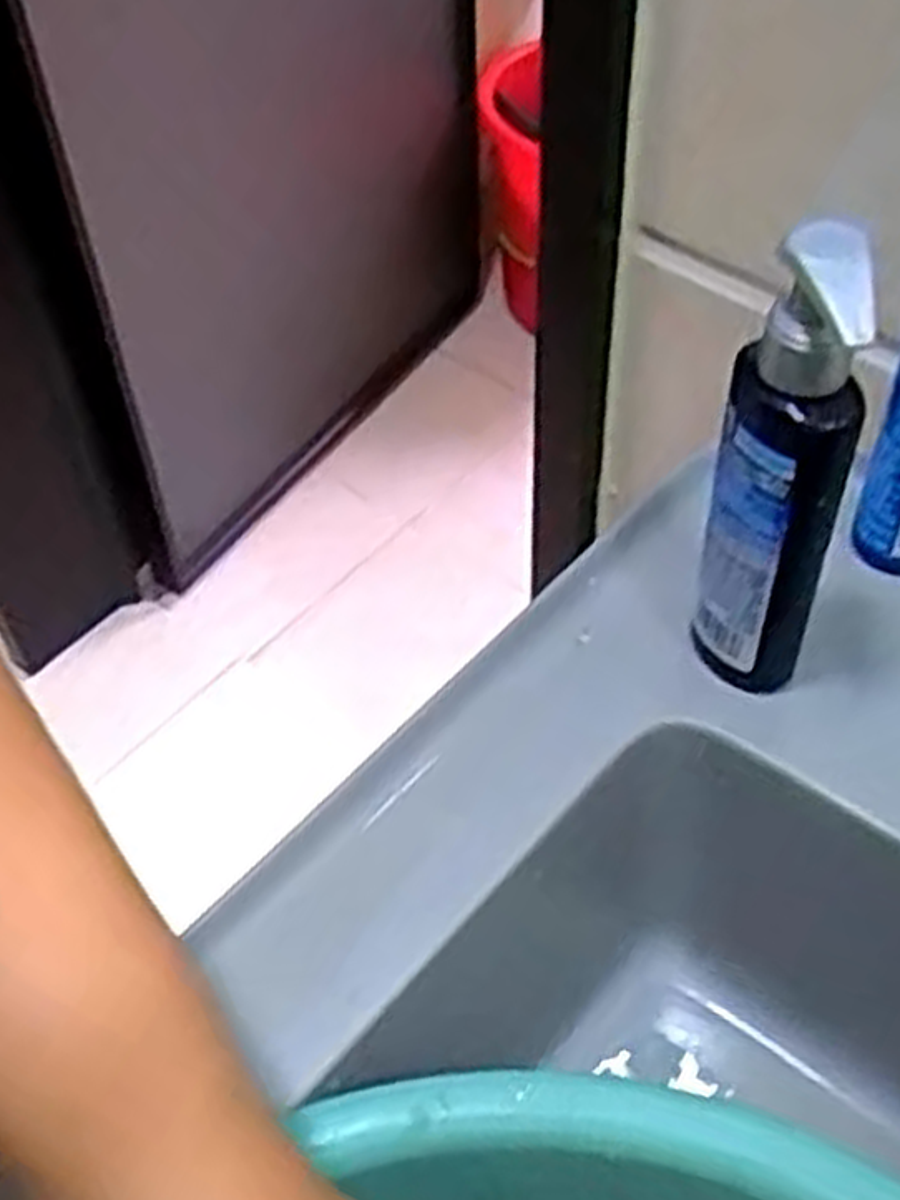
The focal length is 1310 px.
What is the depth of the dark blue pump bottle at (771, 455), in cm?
40.4
